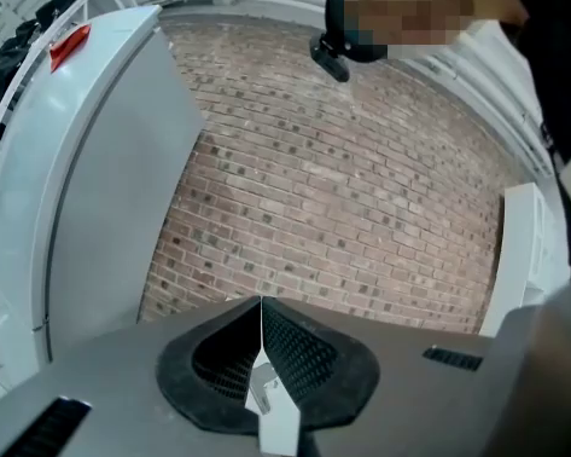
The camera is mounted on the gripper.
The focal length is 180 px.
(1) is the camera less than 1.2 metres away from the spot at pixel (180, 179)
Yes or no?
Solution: yes
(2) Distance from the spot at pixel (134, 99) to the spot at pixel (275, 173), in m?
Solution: 0.608
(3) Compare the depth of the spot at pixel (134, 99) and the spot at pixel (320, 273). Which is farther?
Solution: spot at pixel (320, 273)
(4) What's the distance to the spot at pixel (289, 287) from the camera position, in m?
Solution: 0.804
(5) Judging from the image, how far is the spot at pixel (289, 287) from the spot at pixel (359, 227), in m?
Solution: 0.418
